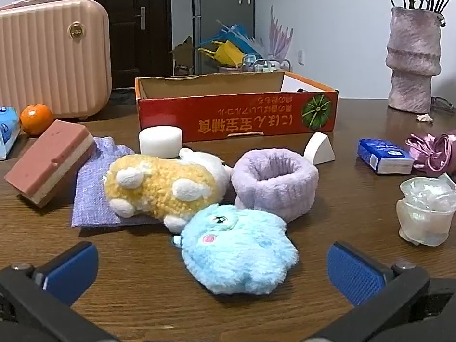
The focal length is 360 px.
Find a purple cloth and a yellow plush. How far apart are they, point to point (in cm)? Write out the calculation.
Purple cloth: at (276, 180), depth ~ 30.9 cm
Yellow plush: at (171, 190), depth ~ 30.0 cm
Gap in the image plane ~ 8.9 cm
Depth gap = 30.9 - 30.0 = 0.9 cm
Distance = sqrt(gap in the image plane**2 + depth gap**2) = sqrt(8.9**2 + 0.9**2) = 8.9 cm
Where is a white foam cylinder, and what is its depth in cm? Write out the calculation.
Location: (163, 141)
Edge pixels: (139, 142), (182, 142)
Size in the image = 182 - 139 = 43 px
Actual size ~ 5.9 cm
Depth = focal length * actual size / size in the image = 360 * 5.9 / 43 = 49.4 cm
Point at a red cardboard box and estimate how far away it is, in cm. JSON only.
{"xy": [209, 107], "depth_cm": 54.1}
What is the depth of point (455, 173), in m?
0.38
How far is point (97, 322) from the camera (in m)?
0.22
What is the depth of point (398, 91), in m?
0.76
